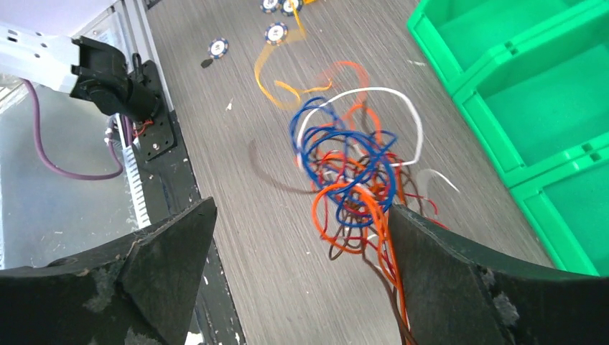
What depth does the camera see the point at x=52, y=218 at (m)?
Approx. 0.595 m.
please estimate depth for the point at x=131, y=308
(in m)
Approx. 0.080 m.
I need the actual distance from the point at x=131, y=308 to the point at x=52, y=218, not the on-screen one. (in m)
Approx. 0.685 m.
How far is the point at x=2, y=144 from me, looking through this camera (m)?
Approx. 0.712 m.
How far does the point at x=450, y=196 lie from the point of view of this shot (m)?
Approx. 0.368 m.
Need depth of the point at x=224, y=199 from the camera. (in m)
Approx. 0.475 m.
